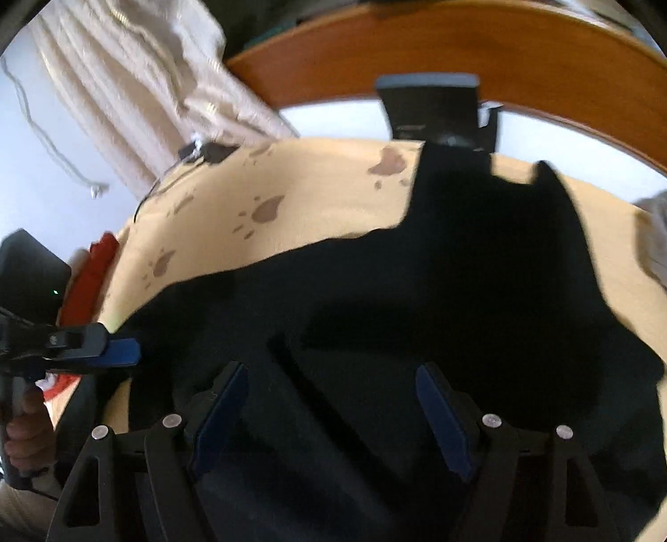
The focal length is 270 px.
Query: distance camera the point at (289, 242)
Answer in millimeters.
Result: 235 mm
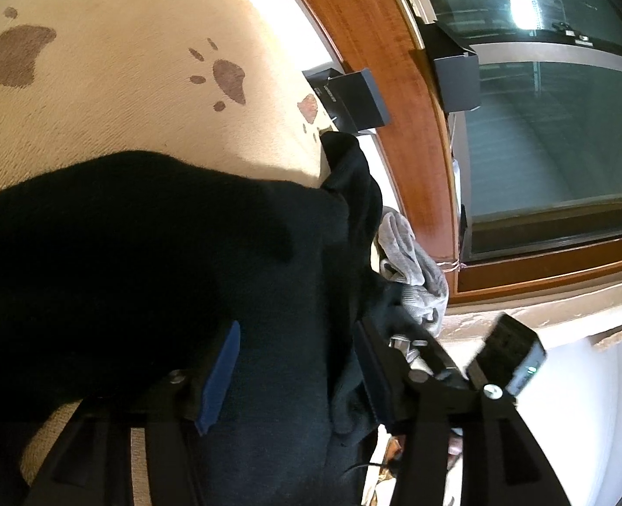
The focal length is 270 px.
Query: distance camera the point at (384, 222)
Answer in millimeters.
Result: 477 mm
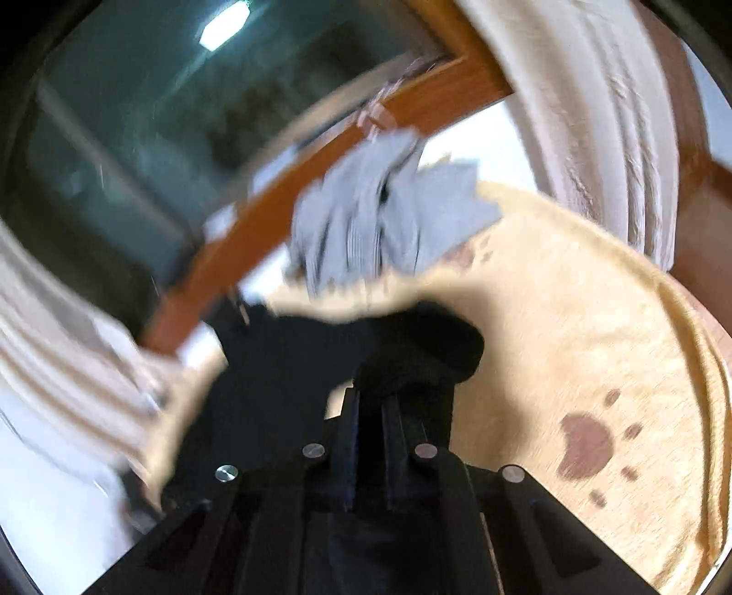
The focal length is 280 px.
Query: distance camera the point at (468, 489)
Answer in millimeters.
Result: 59 mm
